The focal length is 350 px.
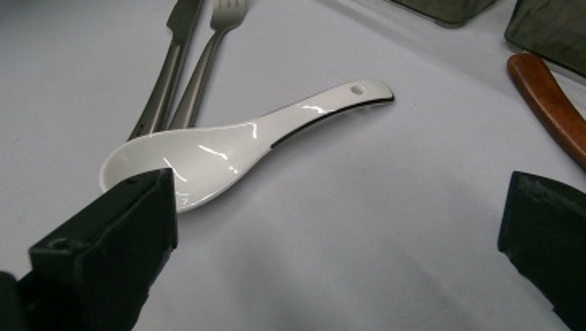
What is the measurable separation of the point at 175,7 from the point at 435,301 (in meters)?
0.25

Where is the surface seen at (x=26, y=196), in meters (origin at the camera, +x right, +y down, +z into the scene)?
(-0.125, 0.014, 0.167)

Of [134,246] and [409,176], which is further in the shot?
[409,176]

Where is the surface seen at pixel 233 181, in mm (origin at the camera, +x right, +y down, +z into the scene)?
(-24, 6, 144)

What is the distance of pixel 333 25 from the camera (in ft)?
0.71

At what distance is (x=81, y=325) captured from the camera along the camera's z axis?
2.19 inches

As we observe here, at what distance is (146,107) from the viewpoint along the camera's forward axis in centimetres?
18.9

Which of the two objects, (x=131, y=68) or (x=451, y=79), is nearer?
(x=451, y=79)

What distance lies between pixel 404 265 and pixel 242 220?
0.209ft

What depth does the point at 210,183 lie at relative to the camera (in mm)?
143

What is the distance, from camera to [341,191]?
0.475ft

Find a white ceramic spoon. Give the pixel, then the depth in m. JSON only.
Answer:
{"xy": [226, 144], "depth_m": 0.152}

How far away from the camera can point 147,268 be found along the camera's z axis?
7.2 cm

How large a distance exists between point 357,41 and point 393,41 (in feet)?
0.07

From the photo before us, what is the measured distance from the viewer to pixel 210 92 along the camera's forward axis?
0.637ft

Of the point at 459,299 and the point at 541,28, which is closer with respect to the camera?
the point at 459,299

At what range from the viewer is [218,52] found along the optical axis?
0.22 meters

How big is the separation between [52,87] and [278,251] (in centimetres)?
18.5

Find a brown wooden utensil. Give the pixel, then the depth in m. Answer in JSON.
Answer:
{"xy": [573, 134], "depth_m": 0.139}
